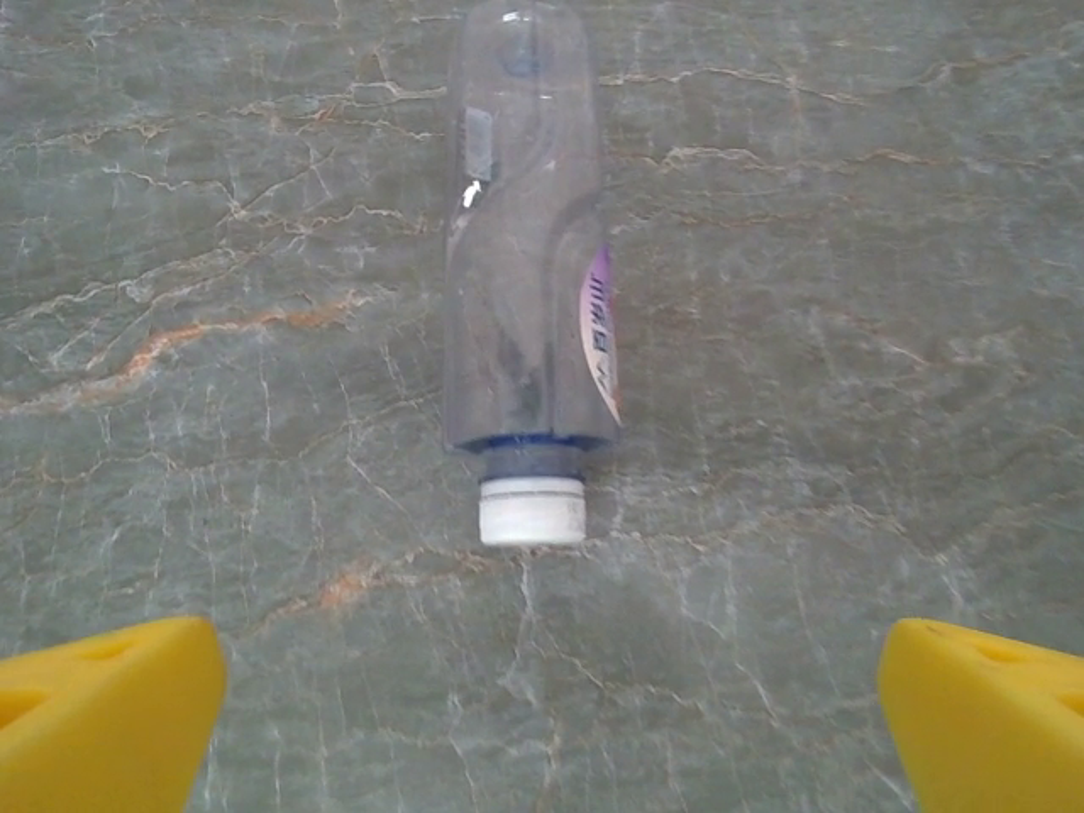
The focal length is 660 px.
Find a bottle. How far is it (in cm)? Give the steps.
Location: (517, 256)
Opposite edges: (446, 272), (608, 272)
Size in the image = 608 - 446 = 162 px
Actual size: about 5.1 cm
Depth = focal length * actual size / size in the image = 660 * 5.1 / 162 = 20.8 cm
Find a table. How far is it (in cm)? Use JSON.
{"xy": [813, 256], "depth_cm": 25.8}
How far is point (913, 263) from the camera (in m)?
0.26
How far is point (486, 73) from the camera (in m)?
0.23
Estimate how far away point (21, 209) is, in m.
0.25
